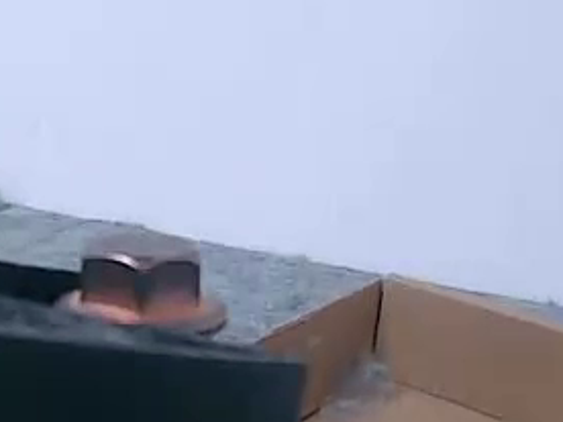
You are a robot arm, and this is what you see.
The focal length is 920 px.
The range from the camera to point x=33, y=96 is 55.8 centimetres.
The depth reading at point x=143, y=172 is 54.3 centimetres.
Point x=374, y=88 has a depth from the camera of 47.4 centimetres.
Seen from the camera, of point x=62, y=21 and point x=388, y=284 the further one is point x=62, y=21.
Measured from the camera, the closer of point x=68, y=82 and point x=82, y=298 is point x=82, y=298.
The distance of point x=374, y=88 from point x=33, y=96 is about 21.7 centimetres.
